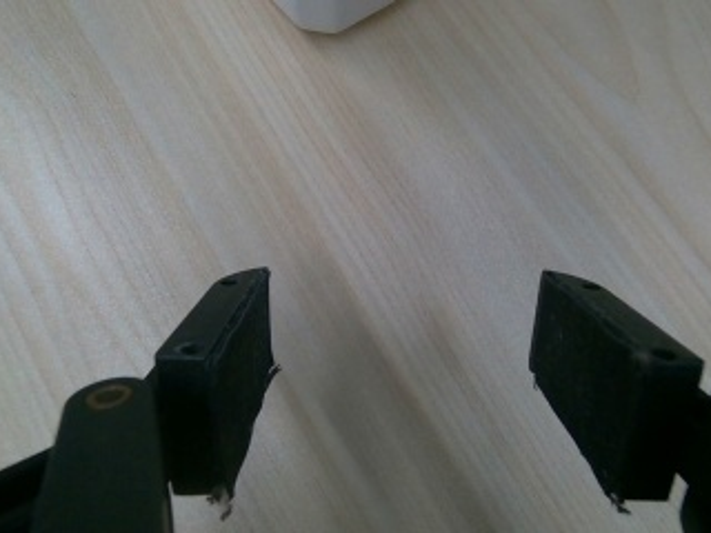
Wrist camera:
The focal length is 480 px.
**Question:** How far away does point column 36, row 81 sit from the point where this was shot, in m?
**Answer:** Around 0.138 m

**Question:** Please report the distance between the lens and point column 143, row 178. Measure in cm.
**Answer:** Around 13.6 cm

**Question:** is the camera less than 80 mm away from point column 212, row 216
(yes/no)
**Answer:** No

